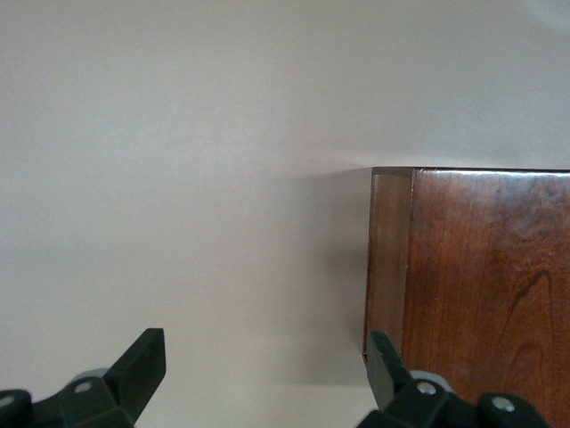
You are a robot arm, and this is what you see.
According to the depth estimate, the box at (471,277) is 397 mm from the camera.
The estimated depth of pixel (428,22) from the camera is 559 mm.
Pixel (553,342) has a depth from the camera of 405 mm.
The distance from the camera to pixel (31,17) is 573 mm.
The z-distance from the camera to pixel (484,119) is 578 mm.
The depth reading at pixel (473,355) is 410 mm.
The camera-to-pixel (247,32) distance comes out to 568 mm.
